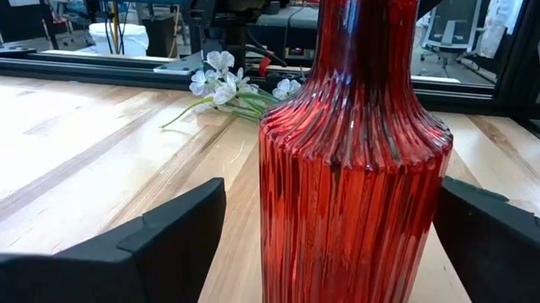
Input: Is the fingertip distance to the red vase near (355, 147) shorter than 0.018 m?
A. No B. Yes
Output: A
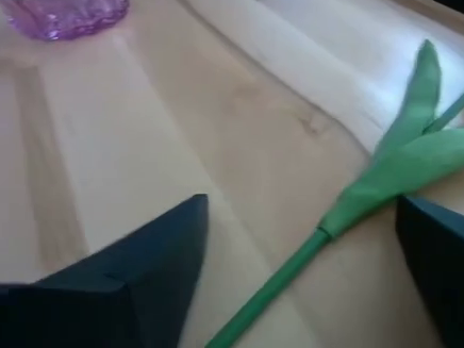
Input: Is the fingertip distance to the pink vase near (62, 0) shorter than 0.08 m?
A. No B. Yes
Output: A
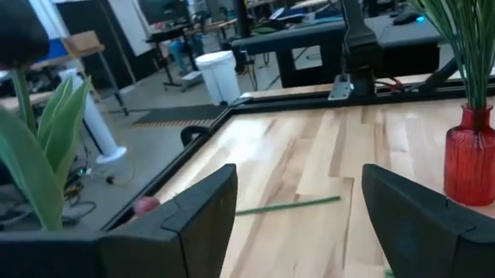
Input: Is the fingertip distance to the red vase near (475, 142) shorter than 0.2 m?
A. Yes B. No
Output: B
